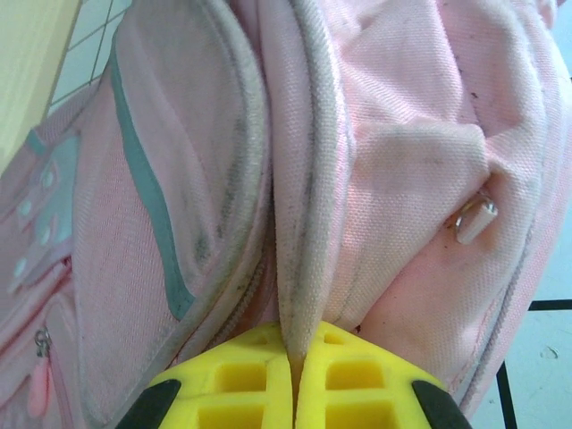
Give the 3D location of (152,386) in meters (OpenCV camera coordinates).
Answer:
(-0.024, 0.030, 0.063)

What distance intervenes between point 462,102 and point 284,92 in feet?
0.159

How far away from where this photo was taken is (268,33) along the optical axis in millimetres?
84

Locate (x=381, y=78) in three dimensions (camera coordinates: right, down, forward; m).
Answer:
(0.026, -0.037, 0.095)

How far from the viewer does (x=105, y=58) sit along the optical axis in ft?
1.475

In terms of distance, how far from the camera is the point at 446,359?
0.292 feet

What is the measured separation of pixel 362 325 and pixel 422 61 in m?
0.074

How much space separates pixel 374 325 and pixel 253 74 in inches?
2.88

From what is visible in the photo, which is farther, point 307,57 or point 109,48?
point 109,48

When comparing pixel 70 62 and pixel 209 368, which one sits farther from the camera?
pixel 70 62

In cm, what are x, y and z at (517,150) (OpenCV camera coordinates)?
(5.5, -1.6, 8.3)

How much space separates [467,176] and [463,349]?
0.145 ft

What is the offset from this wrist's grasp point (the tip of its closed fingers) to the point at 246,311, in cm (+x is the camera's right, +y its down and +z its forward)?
(-1.2, -0.9, 0.2)

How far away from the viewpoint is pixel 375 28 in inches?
3.89

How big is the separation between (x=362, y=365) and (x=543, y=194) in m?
0.062

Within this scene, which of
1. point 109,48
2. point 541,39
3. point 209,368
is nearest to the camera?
point 209,368

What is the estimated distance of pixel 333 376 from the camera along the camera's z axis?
7.1 cm

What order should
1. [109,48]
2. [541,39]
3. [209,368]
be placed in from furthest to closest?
[109,48], [541,39], [209,368]

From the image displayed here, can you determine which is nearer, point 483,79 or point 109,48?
point 483,79

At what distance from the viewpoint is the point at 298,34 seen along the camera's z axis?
0.261 ft

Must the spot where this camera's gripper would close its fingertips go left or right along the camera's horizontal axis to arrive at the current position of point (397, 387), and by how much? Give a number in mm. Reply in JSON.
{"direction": "right", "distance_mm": 19}

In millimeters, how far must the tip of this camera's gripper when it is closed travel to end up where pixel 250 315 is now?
13

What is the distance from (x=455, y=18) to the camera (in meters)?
0.097

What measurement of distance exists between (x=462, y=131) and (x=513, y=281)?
0.135ft

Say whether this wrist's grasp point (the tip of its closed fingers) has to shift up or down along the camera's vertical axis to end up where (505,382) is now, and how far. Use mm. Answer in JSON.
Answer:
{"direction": "down", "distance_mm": 32}

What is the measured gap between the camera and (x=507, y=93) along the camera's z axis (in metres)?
0.088

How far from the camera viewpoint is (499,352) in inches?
3.74
